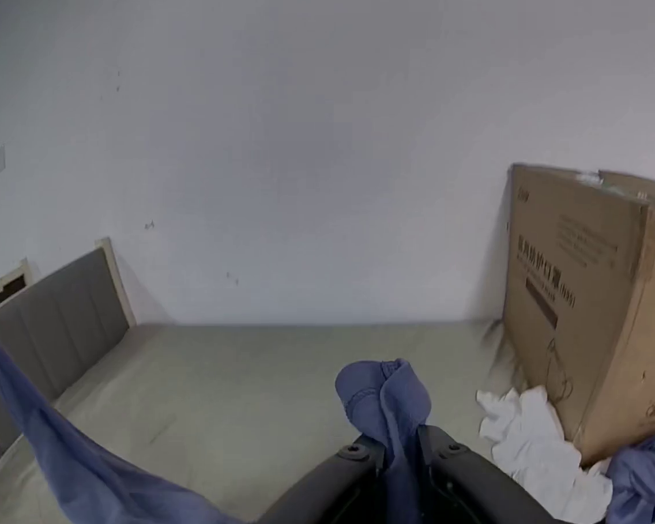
1. What's the depth of the point at [388, 296] in this frame?
Options: 119 millimetres | 1034 millimetres | 503 millimetres | 245 millimetres
1034 millimetres
2. Estimate the camera's range to the point at [273, 341].
Options: 1040 millimetres | 616 millimetres
1040 millimetres
3. Tell me if the point at [579, 132] is nearer to the camera than 500 millimetres.
Options: No | Yes
No
